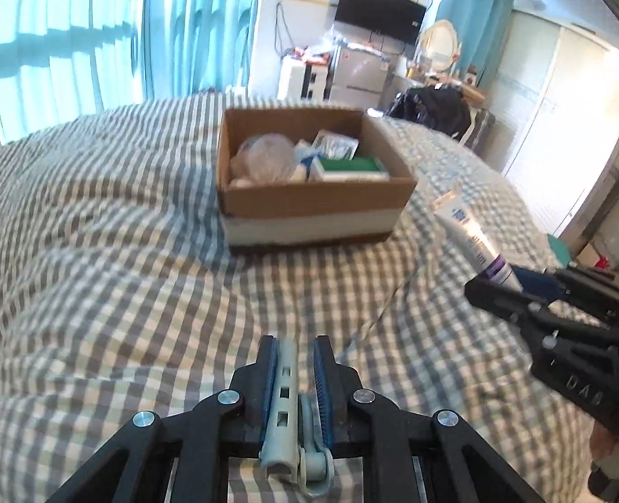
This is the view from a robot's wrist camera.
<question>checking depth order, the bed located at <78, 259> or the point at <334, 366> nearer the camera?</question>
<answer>I'd say the point at <334, 366>.</answer>
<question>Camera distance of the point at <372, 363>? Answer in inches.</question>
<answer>9.8 in, roughly.</answer>
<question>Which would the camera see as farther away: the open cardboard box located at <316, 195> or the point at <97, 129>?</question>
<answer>I think the point at <97, 129>.</answer>
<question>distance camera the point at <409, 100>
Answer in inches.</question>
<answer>Estimated at 48.4 in.</answer>
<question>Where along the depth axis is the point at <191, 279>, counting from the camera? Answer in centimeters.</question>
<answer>25.7 cm, roughly.</answer>
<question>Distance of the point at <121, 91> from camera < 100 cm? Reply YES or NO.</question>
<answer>NO</answer>
